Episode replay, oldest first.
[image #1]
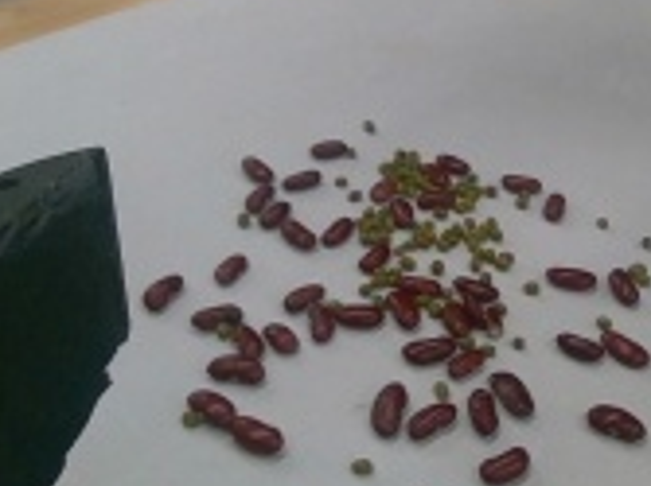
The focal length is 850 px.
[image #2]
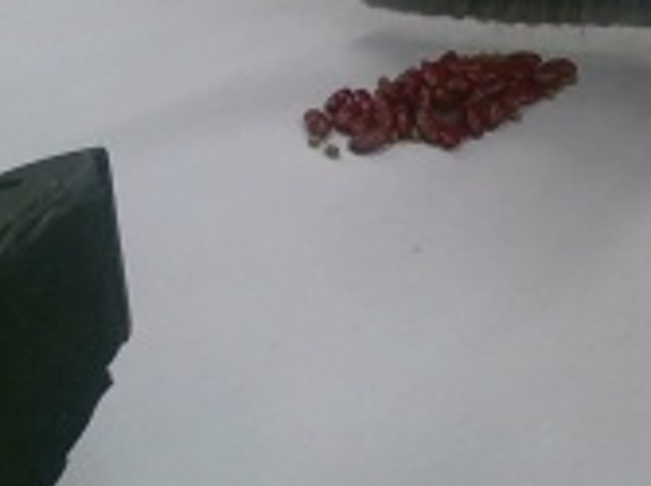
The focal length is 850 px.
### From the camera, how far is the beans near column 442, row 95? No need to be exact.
341 mm

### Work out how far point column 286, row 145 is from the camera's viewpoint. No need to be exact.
314 mm

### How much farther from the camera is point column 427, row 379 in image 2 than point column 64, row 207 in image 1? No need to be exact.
152 mm

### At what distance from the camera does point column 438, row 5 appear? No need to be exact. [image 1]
479 mm

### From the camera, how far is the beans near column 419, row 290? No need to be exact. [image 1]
287 mm

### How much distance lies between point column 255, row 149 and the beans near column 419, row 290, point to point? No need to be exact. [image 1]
112 mm

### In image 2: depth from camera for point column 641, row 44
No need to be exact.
403 mm

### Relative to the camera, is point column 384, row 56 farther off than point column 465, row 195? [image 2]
yes

